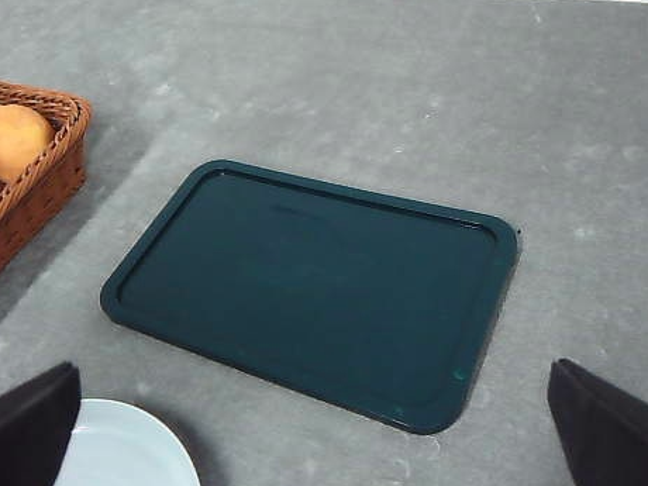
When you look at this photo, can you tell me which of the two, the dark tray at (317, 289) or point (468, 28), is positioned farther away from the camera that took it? point (468, 28)
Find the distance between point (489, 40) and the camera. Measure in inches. approx. 22.9in
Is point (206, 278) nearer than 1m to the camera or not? yes
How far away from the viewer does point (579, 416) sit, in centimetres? approx. 11.0cm
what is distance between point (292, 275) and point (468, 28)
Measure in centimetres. approx. 31.6cm
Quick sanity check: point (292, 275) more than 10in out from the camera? yes
